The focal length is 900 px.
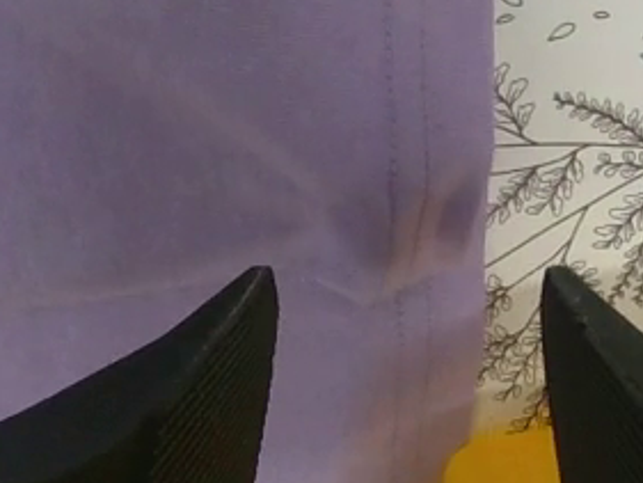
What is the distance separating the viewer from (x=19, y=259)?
174 mm

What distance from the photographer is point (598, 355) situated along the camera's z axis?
10.1 cm

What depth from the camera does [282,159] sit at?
176 mm

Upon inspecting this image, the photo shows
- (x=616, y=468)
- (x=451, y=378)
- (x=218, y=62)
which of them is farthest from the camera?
(x=451, y=378)

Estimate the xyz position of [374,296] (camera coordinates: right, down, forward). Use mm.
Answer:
(12, 11, 193)

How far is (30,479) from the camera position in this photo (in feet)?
0.22

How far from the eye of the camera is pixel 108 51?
16.0cm

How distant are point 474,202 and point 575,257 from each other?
0.03 meters

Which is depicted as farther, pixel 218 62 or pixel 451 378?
pixel 451 378

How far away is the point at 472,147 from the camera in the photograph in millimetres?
182

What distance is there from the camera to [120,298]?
18.2 cm

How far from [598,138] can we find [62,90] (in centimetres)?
10.7

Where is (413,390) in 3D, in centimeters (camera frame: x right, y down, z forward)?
(2.1, 3.3, 20.5)

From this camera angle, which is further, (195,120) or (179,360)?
(195,120)

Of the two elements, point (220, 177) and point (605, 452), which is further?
point (220, 177)

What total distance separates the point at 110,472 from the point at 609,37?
14.1cm

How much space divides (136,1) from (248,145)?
0.110 ft

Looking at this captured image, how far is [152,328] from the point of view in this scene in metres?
0.19

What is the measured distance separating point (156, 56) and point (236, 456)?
3.03 inches

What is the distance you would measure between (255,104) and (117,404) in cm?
8.8

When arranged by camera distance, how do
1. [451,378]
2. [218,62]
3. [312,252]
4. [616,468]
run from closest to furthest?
[616,468], [218,62], [312,252], [451,378]

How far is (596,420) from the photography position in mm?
101

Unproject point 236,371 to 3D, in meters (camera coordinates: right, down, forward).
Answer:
(-0.010, 0.016, 0.117)
